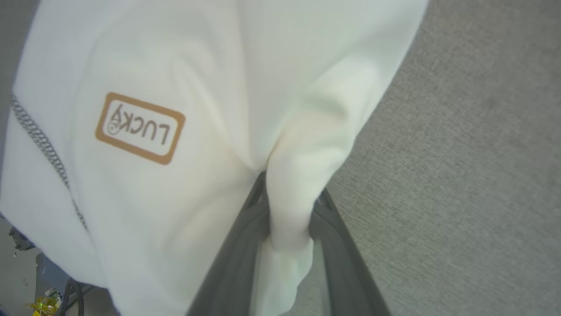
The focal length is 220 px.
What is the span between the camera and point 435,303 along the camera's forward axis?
0.394 ft

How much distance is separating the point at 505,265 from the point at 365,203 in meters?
0.08

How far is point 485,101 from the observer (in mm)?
105

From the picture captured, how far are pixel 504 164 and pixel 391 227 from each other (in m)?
0.07

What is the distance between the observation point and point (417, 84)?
10.8 centimetres

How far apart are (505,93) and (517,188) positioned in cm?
4.9

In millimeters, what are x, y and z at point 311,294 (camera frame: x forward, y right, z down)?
(127, 18, 81)

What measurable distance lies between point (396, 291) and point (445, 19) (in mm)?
148

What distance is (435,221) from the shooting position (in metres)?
0.11

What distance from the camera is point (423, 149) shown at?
11.0cm

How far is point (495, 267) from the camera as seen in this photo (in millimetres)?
113

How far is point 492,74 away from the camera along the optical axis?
0.10 meters

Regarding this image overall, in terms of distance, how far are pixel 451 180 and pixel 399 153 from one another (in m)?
0.03

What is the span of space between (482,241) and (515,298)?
1.66 inches

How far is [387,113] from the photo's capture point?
0.361 ft

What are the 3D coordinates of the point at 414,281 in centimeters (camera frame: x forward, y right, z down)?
(11.9, 7.5, 7.0)

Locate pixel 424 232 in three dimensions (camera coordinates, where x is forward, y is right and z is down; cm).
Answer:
(11.5, 7.7, 4.0)

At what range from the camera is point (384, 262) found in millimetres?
119
